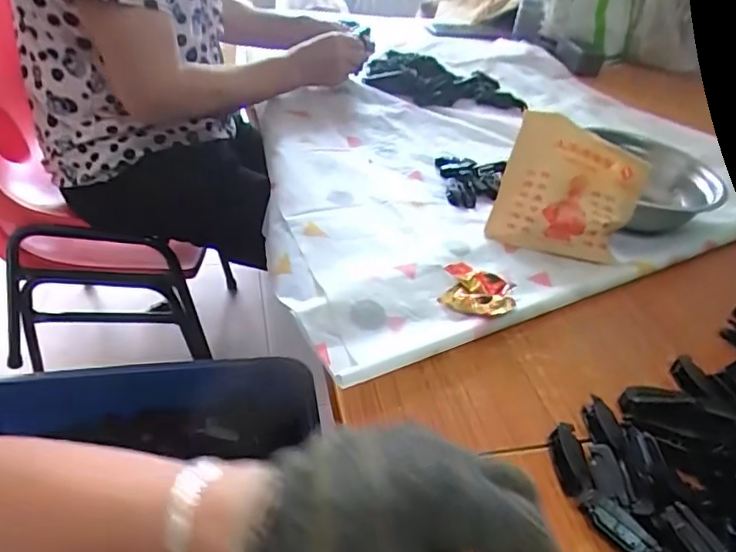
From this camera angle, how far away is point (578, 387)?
45.8cm

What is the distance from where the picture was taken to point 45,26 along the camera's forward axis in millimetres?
732

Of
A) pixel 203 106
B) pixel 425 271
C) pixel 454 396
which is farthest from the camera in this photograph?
pixel 203 106

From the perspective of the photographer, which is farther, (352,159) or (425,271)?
(352,159)

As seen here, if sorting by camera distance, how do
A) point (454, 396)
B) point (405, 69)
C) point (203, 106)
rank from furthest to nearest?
point (405, 69) → point (203, 106) → point (454, 396)

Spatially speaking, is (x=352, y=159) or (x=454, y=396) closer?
(x=454, y=396)

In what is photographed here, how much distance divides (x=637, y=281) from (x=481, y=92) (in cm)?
52.4

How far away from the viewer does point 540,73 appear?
1.10m

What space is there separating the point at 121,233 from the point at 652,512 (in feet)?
2.61

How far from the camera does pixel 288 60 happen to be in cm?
86.4

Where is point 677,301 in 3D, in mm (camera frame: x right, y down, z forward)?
(311, 25, 560)

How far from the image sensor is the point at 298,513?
0.24m

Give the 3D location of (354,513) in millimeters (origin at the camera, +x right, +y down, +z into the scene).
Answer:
(-6, 99, 233)

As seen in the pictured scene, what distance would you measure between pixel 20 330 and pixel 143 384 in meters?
0.31

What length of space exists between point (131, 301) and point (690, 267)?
3.654 ft

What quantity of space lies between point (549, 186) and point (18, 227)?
2.584ft

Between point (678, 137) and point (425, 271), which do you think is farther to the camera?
point (678, 137)

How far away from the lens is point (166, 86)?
2.456 ft

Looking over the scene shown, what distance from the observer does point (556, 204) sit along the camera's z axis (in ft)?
1.89

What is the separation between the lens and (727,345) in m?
0.52

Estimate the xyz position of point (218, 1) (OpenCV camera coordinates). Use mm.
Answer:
(-232, -426, 866)

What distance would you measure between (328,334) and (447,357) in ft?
0.33

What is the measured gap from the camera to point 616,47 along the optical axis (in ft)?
4.06
